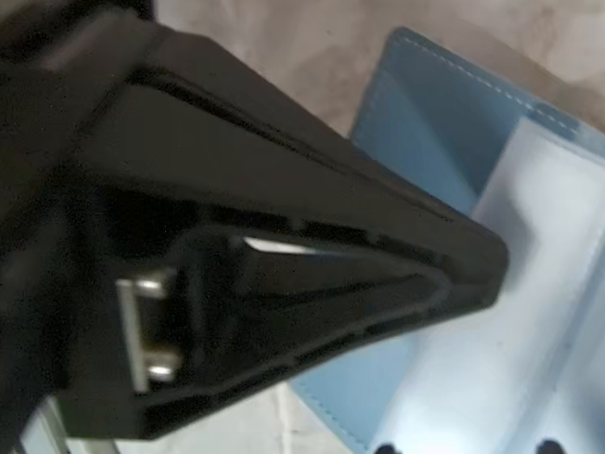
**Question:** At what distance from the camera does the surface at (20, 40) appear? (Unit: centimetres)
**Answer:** 11.0

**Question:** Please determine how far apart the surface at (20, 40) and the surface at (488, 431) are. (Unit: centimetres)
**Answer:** 11.9

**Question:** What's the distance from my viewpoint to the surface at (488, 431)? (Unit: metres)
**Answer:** 0.128

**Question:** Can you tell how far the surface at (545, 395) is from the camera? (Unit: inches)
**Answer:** 4.7

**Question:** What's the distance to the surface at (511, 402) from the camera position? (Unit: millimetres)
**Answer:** 124

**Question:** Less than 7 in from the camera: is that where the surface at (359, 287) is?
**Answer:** Yes.

